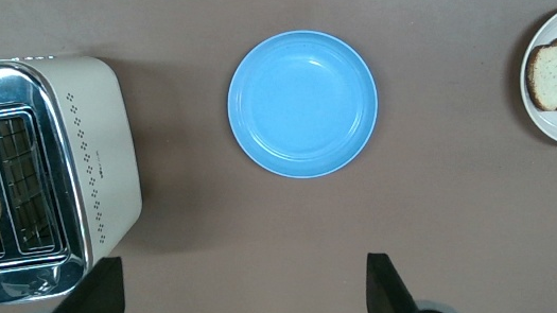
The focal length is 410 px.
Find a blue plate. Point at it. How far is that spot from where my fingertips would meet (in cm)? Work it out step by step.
Where the fingertips would meet: at (248, 263), depth ≈ 16.4 cm
Blue plate: at (302, 93), depth ≈ 55.8 cm
Ahead = object depth − fingertip depth = 55.8 − 16.4 = 39.4 cm
Right of the fingertips ≈ 5.0 cm
Down from the fingertips ≈ -8.2 cm
Distance = √(ahead² + right² + down²) = √(39.4² + 5.0² + (-8.2)²) = 40.6 cm
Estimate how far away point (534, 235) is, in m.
0.593
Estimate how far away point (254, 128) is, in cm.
56.4
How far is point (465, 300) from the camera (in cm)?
61.0
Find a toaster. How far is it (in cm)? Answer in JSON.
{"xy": [45, 117], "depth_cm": 39.1}
